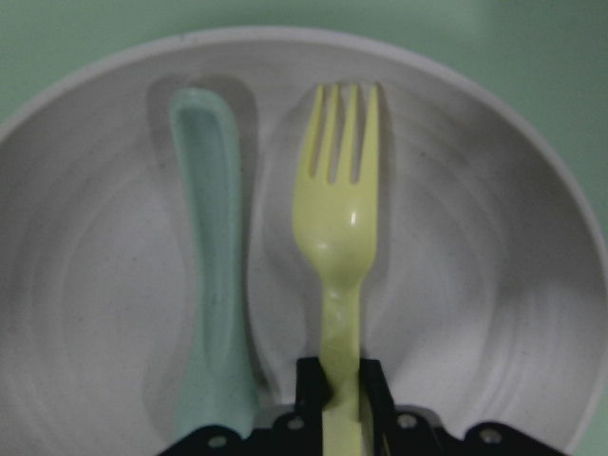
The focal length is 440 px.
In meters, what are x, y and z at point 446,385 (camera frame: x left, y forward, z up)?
(-0.051, 0.159, -0.056)

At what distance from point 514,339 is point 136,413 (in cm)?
13.5

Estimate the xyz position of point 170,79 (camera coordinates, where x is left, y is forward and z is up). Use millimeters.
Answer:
(32, 105, 36)

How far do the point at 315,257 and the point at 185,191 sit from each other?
0.04 metres

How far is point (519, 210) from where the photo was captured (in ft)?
0.42

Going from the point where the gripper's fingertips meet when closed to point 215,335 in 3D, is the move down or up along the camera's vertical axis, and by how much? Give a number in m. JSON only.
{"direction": "up", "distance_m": 0.023}

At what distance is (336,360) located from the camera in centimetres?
14.4

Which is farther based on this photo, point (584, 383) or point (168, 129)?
point (584, 383)

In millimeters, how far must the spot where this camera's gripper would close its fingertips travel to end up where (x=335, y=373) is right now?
18

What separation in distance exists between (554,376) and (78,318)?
159 millimetres

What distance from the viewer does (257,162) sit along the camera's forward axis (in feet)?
0.42

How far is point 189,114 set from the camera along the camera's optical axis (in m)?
0.11

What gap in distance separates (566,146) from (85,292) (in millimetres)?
156

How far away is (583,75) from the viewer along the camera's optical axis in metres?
0.13

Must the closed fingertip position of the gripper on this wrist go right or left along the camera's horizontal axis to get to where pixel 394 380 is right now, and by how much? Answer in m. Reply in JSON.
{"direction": "right", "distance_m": 0.020}

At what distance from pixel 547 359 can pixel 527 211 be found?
5.5 cm

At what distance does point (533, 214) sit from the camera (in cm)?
12.8

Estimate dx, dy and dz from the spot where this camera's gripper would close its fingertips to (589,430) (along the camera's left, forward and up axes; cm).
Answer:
(-9.9, 1.2, -2.1)

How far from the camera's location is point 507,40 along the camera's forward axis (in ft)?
0.40

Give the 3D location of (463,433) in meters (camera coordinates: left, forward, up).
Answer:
(-0.038, 0.107, -0.049)

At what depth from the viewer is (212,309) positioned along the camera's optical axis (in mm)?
143

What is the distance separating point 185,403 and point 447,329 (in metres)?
0.10

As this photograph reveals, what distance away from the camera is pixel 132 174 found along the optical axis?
12.5 centimetres

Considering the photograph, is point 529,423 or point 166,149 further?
point 529,423
